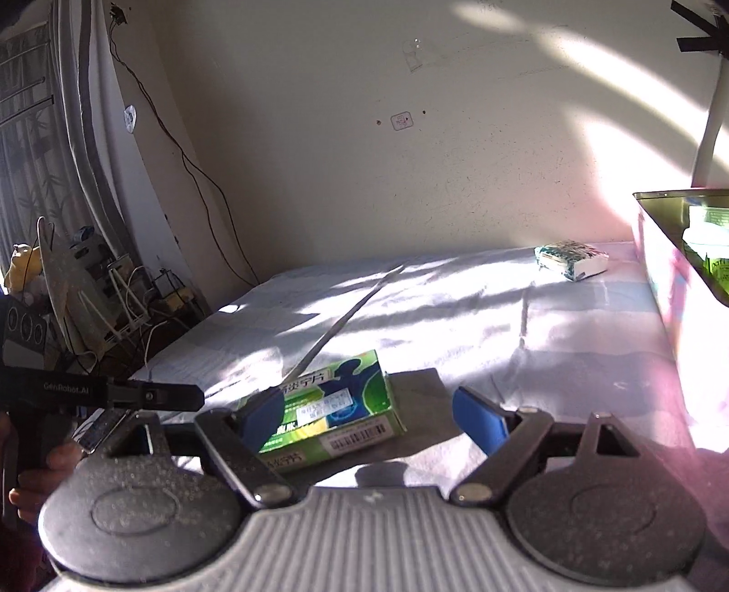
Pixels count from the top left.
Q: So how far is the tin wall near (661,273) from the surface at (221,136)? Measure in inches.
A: 31.9
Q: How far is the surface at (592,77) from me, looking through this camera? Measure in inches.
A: 10.2
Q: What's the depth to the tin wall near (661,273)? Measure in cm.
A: 19.2
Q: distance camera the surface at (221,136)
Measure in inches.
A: 25.0
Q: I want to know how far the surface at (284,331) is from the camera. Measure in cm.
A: 43.7
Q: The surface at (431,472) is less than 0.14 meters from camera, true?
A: no
